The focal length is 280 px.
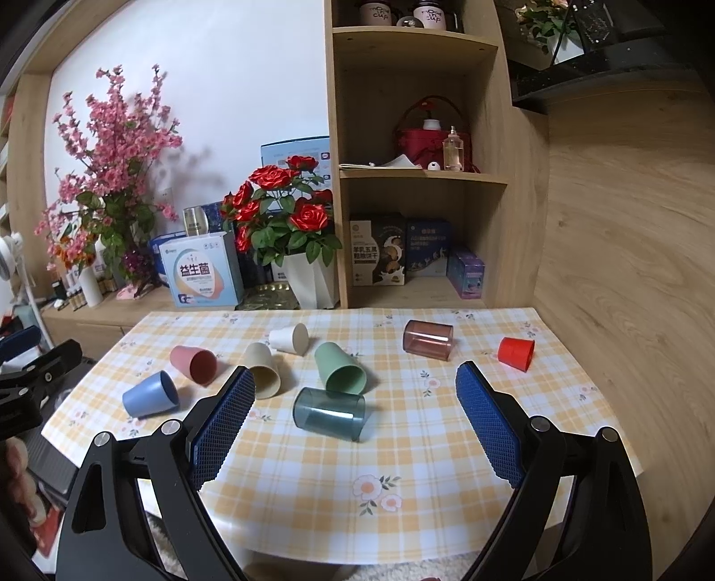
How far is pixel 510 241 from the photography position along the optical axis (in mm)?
617

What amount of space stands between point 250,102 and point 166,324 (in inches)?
33.05

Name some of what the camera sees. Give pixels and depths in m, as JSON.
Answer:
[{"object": "red basket", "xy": [428, 138], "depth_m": 0.692}, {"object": "small table", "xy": [313, 464], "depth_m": 0.330}, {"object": "perfume bottle", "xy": [452, 150], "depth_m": 0.617}]

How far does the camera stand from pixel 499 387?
0.44 m

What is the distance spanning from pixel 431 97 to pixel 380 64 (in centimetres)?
19.2

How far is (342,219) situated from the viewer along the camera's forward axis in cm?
65.1

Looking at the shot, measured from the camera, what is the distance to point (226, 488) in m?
0.28

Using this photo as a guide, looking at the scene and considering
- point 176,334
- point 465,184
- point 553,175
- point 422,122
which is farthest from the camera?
point 465,184

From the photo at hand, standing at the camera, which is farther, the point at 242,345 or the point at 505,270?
the point at 505,270

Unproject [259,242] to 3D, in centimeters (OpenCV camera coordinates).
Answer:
(-20.8, -12.0, 58.0)

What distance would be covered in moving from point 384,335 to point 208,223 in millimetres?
695

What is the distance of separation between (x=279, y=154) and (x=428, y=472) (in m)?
0.94

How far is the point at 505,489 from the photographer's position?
25.7cm

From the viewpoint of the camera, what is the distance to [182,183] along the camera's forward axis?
0.94 m

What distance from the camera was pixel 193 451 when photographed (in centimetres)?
6.3

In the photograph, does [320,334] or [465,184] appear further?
[465,184]

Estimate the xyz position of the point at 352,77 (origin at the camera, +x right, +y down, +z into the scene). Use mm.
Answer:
(-3, -748, 724)

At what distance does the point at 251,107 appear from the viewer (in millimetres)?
805
